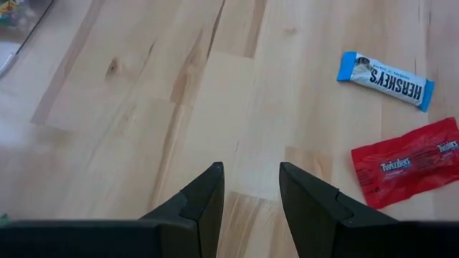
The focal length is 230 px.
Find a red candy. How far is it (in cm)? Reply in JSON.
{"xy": [411, 161], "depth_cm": 19.8}
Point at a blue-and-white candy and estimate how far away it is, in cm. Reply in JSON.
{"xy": [385, 81], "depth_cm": 22.0}
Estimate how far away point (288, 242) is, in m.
0.18
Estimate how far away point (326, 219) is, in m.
0.06
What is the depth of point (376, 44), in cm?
24.5
